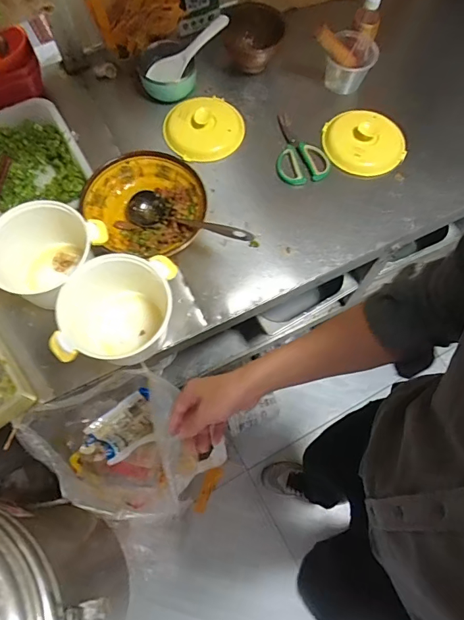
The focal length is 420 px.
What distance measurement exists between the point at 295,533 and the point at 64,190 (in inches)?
46.25

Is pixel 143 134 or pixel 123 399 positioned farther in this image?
pixel 143 134

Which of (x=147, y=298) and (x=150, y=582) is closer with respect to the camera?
(x=147, y=298)

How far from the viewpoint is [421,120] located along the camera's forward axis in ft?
3.988

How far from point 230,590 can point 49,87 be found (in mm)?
1469

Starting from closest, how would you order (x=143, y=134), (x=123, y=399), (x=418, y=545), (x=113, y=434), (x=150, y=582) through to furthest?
(x=418, y=545) → (x=113, y=434) → (x=123, y=399) → (x=143, y=134) → (x=150, y=582)

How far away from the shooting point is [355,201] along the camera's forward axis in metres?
0.881

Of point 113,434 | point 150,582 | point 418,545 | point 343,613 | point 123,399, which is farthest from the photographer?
point 150,582

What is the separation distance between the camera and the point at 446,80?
1.159 meters

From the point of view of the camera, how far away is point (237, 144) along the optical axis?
3.060ft

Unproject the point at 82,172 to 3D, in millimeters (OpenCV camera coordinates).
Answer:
(-293, -269, 833)

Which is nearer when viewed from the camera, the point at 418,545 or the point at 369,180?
the point at 418,545

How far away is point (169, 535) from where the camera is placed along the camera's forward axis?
124.5cm

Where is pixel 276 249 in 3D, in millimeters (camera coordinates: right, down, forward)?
(86, -119, 834)

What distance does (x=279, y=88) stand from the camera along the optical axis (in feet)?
3.307

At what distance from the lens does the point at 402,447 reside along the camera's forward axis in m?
0.483

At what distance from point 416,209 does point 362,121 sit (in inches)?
8.74

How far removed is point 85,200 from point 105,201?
47 mm

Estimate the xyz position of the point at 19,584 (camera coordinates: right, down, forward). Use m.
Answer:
(-0.288, 0.372, 0.571)

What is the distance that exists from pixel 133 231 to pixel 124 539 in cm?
89.0

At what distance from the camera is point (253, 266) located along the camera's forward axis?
82.1cm

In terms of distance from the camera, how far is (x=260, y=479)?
1341mm

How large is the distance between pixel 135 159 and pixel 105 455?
0.575m
